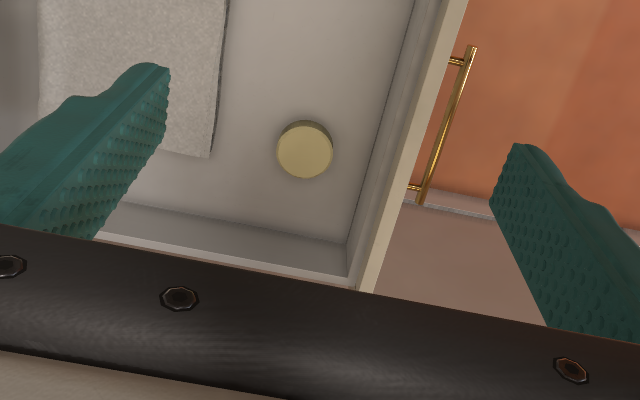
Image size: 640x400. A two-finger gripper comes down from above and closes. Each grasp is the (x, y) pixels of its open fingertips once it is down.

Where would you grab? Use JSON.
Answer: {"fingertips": [[269, 141], [340, 150]]}

